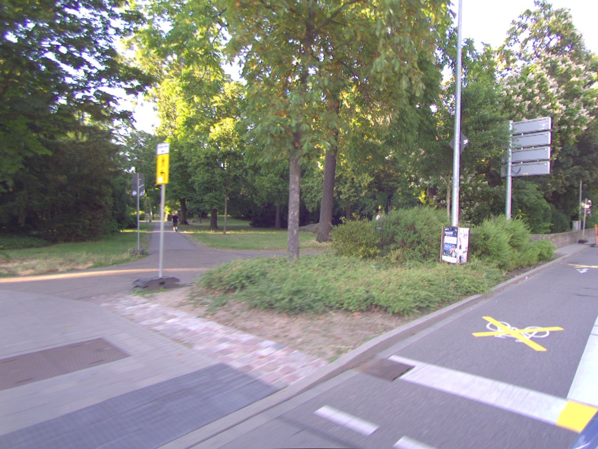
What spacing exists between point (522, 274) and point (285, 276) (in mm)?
6874

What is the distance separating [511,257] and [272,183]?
102 feet

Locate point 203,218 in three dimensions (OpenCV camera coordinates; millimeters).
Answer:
(-19478, -1270, 77308)

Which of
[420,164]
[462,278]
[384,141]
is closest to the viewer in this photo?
[462,278]

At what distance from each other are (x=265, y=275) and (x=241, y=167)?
22120 millimetres

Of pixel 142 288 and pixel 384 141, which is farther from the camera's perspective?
pixel 384 141

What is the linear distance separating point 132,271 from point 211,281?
12.6ft

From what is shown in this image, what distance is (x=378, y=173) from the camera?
104ft

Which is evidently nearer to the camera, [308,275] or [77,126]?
[308,275]

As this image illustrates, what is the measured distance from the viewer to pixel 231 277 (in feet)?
22.4

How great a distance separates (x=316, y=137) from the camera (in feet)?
24.5

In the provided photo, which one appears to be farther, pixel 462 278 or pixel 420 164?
pixel 420 164

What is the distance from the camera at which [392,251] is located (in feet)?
33.0

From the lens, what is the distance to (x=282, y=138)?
27.8 ft

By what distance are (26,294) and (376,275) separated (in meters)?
6.46

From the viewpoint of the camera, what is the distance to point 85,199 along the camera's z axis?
18.6 metres

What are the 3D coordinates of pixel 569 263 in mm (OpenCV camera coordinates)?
(9831, 1350, 13008)

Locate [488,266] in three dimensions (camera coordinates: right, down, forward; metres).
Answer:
(4.61, 0.97, 8.81)

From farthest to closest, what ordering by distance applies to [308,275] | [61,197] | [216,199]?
1. [216,199]
2. [61,197]
3. [308,275]

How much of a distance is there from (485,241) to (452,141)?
289 cm

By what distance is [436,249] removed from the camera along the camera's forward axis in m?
9.47

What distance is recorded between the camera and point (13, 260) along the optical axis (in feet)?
39.0

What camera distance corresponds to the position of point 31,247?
1514 cm
